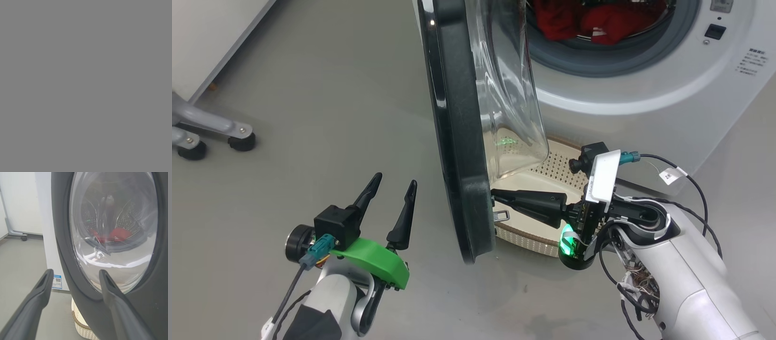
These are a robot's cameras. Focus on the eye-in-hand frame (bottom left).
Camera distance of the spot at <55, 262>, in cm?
53.3 cm

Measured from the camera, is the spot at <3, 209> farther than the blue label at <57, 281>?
Yes

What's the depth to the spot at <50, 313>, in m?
0.530 m

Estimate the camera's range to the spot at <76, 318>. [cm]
38.1 cm

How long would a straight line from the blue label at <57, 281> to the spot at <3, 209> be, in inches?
36.1 in

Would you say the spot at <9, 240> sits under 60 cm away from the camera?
No

